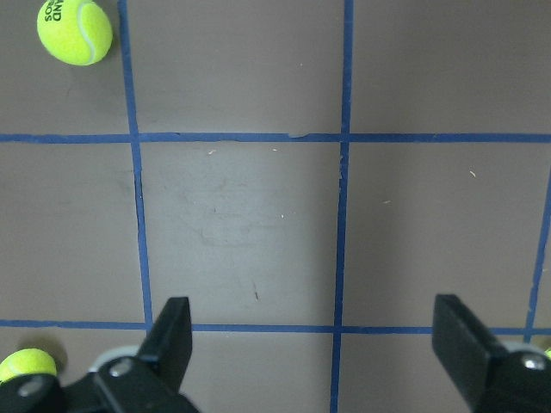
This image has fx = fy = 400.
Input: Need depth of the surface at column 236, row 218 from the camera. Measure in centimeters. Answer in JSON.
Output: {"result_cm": 47.2}
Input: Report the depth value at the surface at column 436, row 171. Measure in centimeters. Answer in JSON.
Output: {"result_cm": 45.6}
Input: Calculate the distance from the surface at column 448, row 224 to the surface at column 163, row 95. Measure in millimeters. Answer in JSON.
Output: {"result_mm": 355}
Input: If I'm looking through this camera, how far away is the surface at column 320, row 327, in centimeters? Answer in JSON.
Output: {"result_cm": 50.3}
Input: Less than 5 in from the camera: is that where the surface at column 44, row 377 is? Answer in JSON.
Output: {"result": true}
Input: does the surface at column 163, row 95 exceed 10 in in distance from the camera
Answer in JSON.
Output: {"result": true}
